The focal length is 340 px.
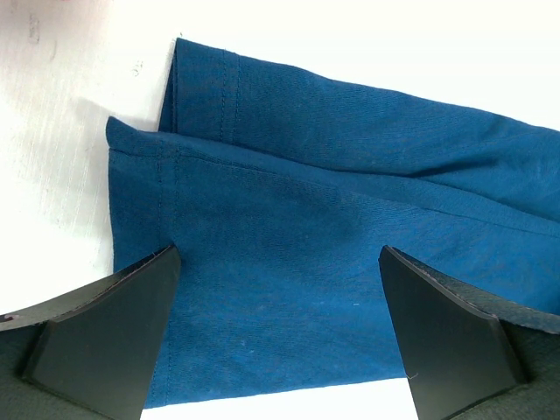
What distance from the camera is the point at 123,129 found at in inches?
4.79

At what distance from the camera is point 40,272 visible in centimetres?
14.5

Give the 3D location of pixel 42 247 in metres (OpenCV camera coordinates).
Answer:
(-0.101, 0.013, 0.143)

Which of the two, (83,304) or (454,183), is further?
(454,183)

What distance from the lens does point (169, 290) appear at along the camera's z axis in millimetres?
138

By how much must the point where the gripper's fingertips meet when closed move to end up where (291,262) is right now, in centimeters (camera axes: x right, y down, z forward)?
(0.6, 0.6, 1.7)

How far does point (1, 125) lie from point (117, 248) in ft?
0.206

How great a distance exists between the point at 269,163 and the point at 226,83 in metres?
0.040

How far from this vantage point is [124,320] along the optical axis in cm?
10.0

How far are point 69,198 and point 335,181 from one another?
0.384ft

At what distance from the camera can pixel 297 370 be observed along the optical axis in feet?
0.649

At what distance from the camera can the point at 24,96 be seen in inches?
5.12

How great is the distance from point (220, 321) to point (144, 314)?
5.9cm

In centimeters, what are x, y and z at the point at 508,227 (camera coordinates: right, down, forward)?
(15.0, 0.8, 22.6)

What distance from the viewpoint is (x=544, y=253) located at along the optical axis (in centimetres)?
24.8

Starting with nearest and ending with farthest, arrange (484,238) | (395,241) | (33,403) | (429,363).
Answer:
(33,403), (429,363), (395,241), (484,238)

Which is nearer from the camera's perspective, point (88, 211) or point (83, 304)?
point (83, 304)

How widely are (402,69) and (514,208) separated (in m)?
0.124

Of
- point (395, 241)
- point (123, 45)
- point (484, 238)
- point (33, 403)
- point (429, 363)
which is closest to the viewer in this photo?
point (33, 403)

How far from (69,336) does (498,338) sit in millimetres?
90

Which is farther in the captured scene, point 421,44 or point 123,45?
point 421,44

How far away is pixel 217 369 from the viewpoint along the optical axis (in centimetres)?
17.6

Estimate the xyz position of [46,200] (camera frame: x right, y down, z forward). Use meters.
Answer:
(-0.097, -0.006, 0.140)

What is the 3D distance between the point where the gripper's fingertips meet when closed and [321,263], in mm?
31

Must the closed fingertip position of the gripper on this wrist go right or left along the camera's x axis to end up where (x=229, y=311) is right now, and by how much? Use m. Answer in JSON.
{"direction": "left", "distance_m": 0.024}

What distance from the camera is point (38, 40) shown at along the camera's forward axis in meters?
0.128

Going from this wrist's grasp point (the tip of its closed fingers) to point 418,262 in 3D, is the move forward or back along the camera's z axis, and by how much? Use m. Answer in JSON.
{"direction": "back", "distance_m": 0.028}
